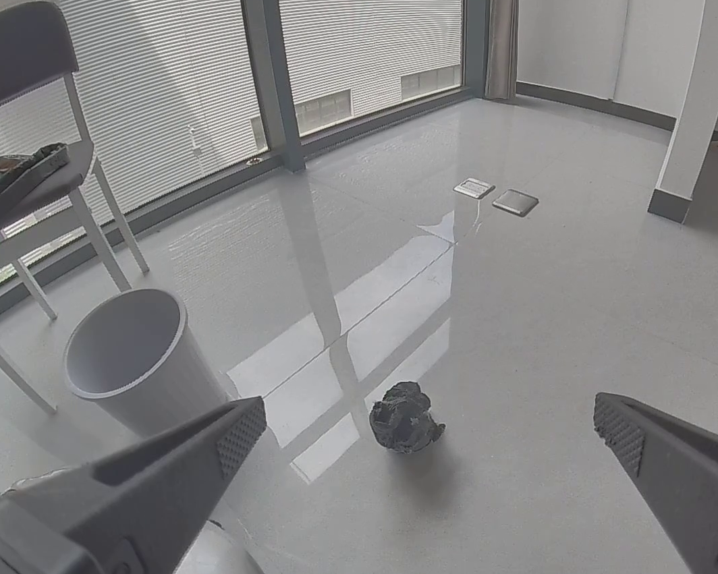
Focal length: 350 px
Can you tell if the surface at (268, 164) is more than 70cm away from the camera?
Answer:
yes
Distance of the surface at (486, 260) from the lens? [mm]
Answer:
Around 886mm.
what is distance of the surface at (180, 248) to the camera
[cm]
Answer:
It's about 111.3cm away.
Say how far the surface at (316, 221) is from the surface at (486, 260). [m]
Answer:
Straight line: 0.557m.
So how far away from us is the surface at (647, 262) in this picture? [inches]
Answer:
Looks like 30.4in.
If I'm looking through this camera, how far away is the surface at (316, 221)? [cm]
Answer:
About 112.9cm.
